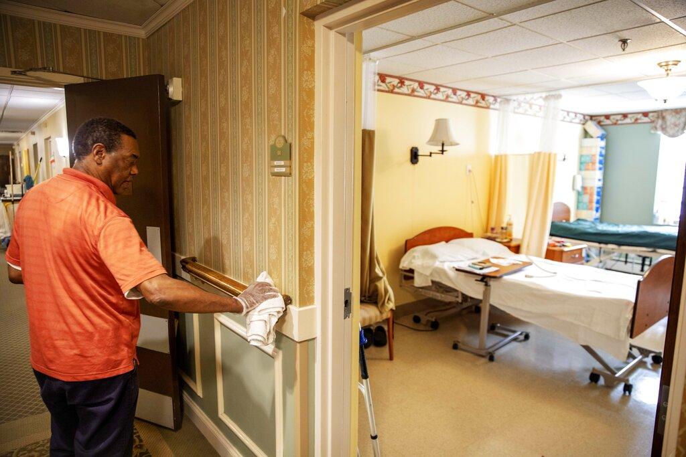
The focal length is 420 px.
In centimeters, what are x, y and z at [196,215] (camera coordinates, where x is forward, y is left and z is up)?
(238, 83, 8)

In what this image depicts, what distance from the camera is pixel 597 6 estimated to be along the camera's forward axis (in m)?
2.38

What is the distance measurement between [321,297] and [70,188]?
36.2 inches

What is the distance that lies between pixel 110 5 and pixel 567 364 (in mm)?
4024

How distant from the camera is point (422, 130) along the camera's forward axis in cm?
434

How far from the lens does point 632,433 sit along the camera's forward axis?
8.18ft

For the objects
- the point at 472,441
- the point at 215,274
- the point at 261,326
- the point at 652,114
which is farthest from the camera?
the point at 652,114

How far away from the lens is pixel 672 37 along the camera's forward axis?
9.62ft

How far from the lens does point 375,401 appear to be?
9.24ft

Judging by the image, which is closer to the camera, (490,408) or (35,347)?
(35,347)

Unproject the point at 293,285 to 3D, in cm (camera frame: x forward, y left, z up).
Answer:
(157, 18, -21)

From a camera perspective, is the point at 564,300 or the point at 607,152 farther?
the point at 607,152

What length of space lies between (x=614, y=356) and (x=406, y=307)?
200 centimetres

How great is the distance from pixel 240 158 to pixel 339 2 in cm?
82

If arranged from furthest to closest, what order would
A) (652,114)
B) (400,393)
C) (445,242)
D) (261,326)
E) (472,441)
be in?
(652,114) > (445,242) > (400,393) > (472,441) > (261,326)

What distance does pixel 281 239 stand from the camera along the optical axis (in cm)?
163

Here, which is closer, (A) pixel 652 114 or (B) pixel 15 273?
(B) pixel 15 273

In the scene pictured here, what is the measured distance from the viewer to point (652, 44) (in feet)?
10.2

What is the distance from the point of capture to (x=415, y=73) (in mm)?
3979

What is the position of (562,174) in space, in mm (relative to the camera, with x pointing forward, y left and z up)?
(6566, -3436, 850)

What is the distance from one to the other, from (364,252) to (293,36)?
2.04 metres

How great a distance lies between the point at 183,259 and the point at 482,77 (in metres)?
3.30

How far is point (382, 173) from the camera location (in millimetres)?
4051
